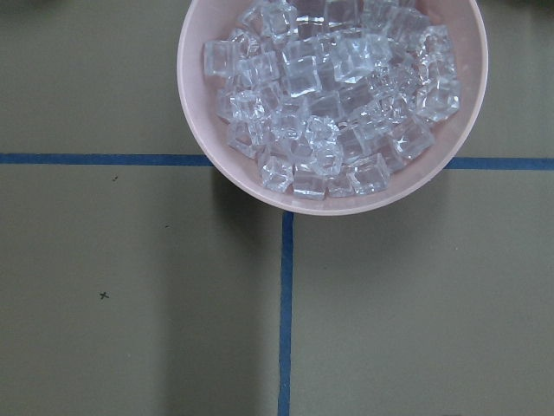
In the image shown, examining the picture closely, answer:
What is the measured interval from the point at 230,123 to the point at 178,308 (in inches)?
6.80

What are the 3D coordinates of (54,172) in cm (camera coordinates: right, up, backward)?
(-20.9, 3.2, -37.4)

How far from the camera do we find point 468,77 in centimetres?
27.3

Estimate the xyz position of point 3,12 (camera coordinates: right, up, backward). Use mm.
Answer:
(-265, 187, -383)

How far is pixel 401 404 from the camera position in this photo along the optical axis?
346mm

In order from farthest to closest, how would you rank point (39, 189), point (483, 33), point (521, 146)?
1. point (39, 189)
2. point (521, 146)
3. point (483, 33)

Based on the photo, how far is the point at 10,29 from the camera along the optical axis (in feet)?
1.255

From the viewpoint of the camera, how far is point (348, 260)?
353mm

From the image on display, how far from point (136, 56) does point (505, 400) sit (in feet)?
1.472

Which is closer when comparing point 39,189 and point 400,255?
point 400,255

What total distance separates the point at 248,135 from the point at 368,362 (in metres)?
0.220

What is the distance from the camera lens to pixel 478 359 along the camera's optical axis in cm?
34.4

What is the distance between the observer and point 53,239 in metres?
0.372

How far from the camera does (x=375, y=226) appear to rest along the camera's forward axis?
0.353 meters

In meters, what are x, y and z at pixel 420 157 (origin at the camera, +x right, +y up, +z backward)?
(0.103, 0.036, -0.291)

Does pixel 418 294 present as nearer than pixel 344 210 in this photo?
No

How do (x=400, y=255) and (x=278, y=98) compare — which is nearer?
(x=278, y=98)

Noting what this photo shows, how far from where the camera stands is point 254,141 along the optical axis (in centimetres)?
30.8

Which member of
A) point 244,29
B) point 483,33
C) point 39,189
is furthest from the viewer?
point 39,189

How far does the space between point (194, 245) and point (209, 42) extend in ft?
0.564

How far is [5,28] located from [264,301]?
359 millimetres

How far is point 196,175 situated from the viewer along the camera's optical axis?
0.366 metres

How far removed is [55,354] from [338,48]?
0.363 m
